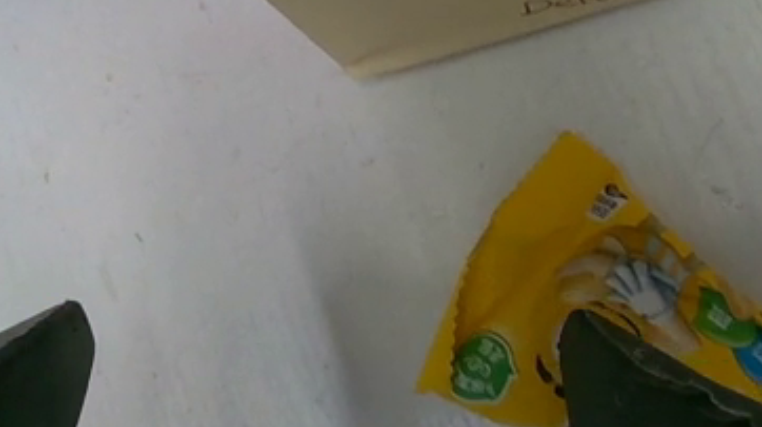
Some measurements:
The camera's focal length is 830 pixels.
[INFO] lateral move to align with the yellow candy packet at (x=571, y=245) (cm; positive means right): 4.9
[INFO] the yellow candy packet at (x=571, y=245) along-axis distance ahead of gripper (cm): 2.4
